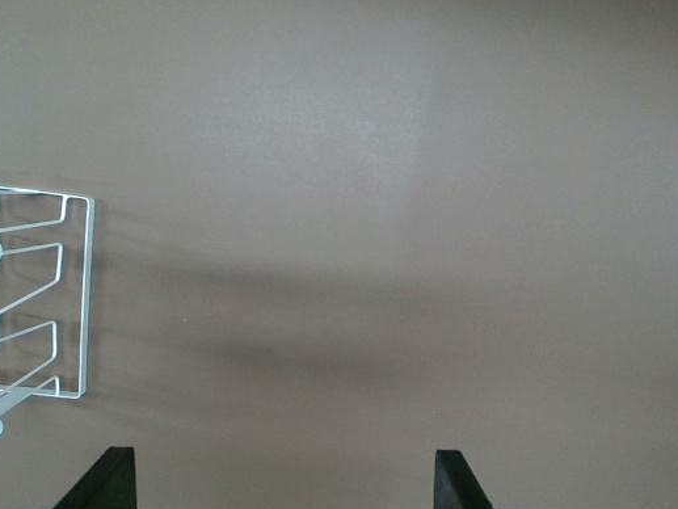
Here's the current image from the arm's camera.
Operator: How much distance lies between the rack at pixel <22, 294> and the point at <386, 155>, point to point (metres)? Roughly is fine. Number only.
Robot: 0.42
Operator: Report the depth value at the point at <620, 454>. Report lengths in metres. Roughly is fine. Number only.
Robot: 0.60
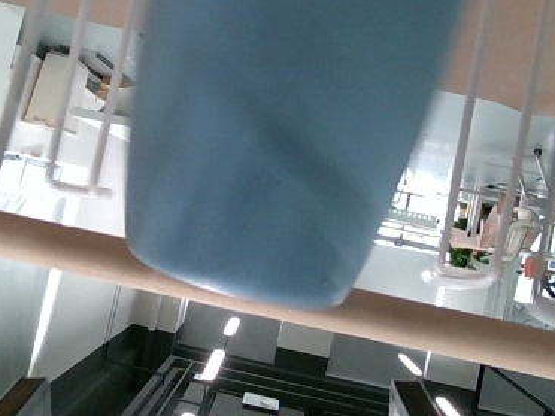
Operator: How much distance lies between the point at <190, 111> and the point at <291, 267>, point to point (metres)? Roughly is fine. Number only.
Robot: 0.04
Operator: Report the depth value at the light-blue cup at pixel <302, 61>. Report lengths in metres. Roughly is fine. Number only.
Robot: 0.11
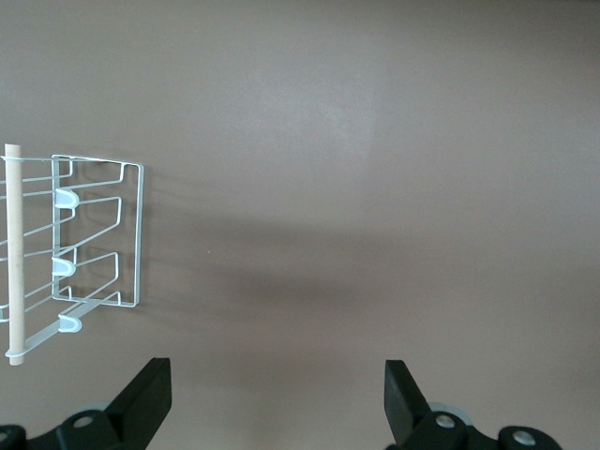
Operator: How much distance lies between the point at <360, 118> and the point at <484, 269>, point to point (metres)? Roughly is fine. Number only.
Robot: 0.31
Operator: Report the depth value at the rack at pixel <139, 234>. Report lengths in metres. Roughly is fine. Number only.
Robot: 0.56
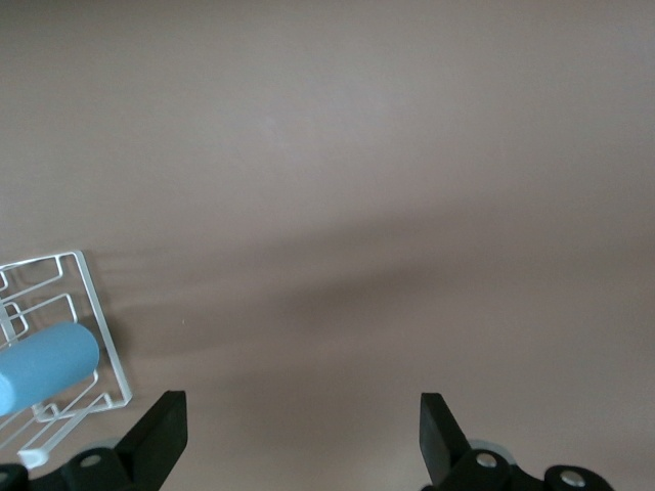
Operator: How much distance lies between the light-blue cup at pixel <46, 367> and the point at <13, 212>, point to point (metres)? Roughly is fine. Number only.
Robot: 0.22
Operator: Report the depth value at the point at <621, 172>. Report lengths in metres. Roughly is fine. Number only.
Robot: 0.49
